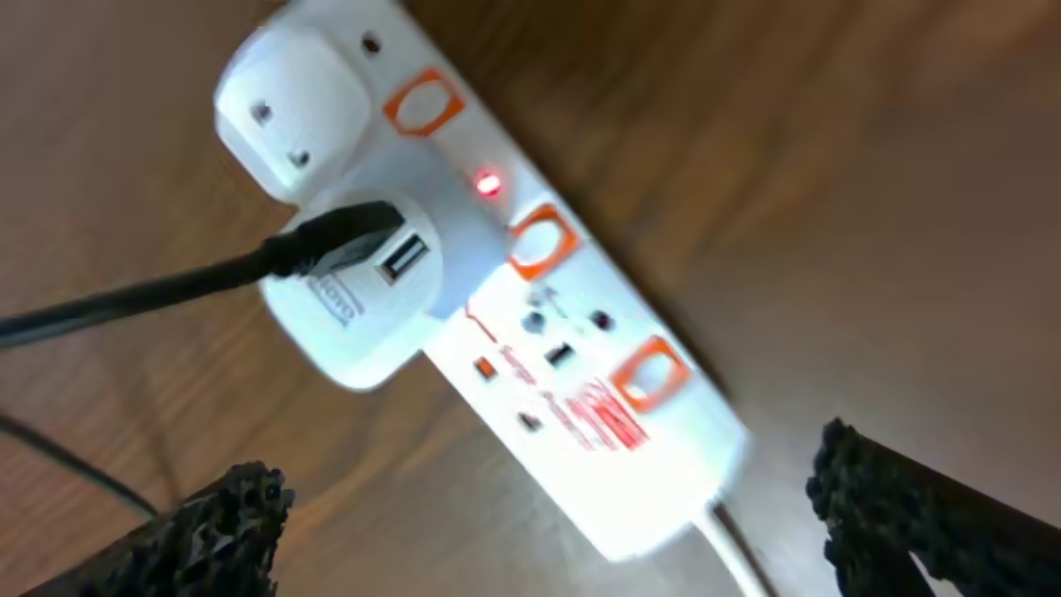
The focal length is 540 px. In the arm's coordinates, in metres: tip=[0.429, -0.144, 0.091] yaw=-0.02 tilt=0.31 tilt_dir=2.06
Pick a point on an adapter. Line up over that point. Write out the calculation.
Adapter: at (357, 300)
Going straight down, the gripper lands at: (565, 365)
Gap right in the picture: about -0.052 m
Gap up in the picture: about 0.026 m
Picture right, in the arm's axes = (cos(yaw), sin(yaw)) = (cos(-0.02), sin(-0.02)) = (1.000, -0.020)
Picture up, in the arm's axes = (-sin(yaw), cos(yaw)) = (0.020, 1.000)
Move = gap right * picture right + gap up * picture up = -0.052 * (1.000, -0.020) + 0.026 * (0.020, 1.000) = (-0.051, 0.027) m
New position = tip + move = (0.429, -0.144) + (-0.051, 0.027) = (0.378, -0.117) m
Length of the move = sqrt((-0.051)^2 + 0.027^2) = 0.058 m
Lined up already (within 0.02 m)? 0.058 >= 0.02, so no
